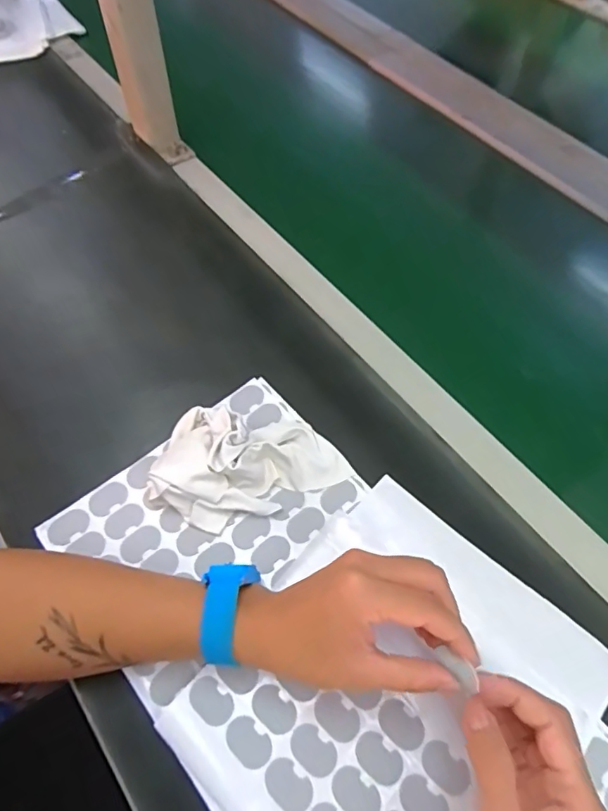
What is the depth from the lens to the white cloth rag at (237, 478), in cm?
38.2
